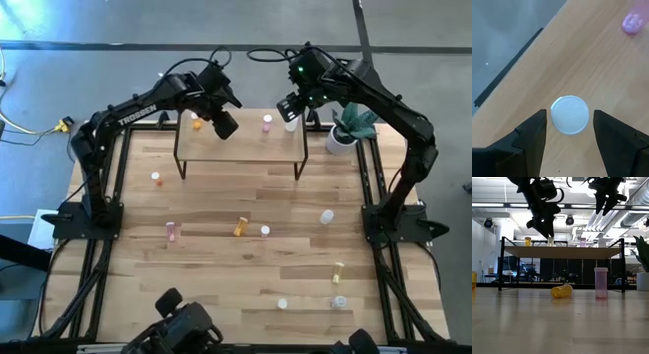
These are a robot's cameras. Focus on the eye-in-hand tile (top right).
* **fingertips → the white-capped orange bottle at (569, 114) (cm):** 0.5
